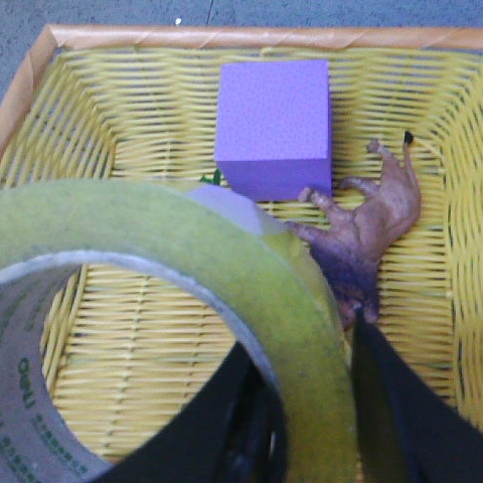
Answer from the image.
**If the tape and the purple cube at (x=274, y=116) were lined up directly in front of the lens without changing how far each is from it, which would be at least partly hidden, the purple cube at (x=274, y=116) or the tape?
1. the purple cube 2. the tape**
1

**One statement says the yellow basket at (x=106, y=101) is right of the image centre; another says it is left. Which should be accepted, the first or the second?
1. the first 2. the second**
2

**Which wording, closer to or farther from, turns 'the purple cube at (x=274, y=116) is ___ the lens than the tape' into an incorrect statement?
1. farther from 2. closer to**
2

